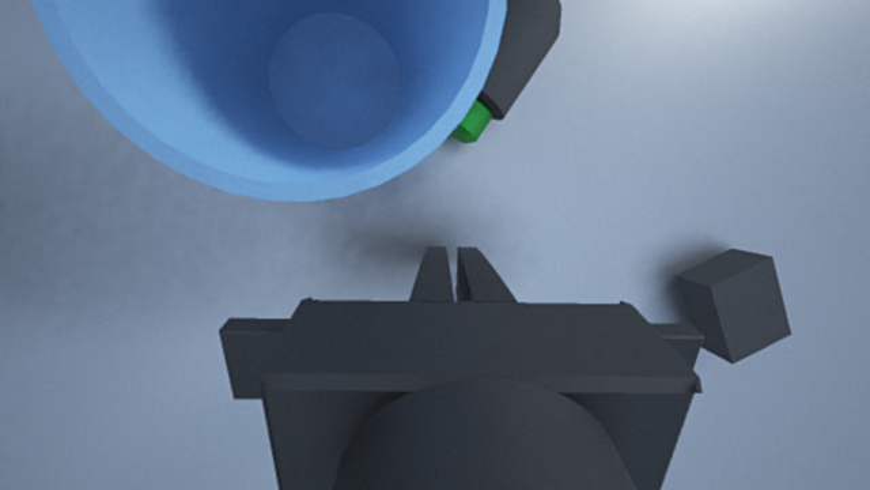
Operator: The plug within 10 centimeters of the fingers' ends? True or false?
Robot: True.
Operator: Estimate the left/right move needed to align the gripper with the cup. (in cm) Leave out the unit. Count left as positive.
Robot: 5.8
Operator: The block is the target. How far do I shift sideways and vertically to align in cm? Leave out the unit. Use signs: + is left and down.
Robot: -11.5, 2.1
